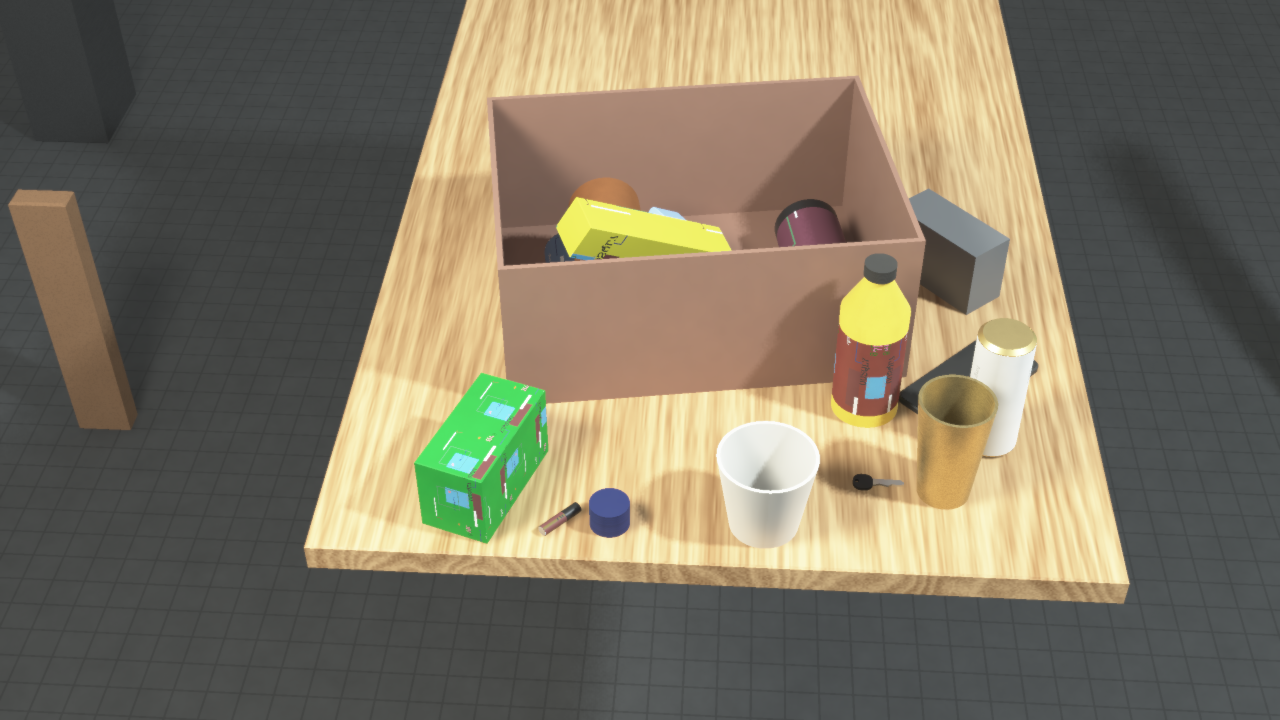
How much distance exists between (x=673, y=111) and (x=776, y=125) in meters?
0.117

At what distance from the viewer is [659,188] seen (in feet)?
5.826

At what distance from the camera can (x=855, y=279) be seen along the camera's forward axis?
1.509 metres

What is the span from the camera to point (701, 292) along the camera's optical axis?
4.921 ft

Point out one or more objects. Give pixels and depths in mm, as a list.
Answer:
- cup (951,444): 1396 mm
- can (1004,376): 1440 mm

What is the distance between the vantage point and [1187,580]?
8.465 feet

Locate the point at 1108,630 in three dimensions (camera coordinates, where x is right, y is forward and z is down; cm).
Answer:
(73.7, 250.2, 42.6)

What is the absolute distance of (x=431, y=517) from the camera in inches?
56.59

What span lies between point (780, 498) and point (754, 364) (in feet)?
0.756

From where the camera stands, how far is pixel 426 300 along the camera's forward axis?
1.695 m

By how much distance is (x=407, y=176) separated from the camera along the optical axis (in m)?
3.463

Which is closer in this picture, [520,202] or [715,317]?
[715,317]

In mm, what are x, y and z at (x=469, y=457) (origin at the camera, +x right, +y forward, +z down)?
(-150, 1401, 86)

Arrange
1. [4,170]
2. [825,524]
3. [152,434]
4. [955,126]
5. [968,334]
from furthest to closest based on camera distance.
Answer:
[4,170] → [152,434] → [955,126] → [968,334] → [825,524]

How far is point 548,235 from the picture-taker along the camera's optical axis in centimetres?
177.7

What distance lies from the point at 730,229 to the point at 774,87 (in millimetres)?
171

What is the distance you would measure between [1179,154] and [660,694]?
6.134 feet

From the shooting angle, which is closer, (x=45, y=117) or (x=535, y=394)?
(x=535, y=394)
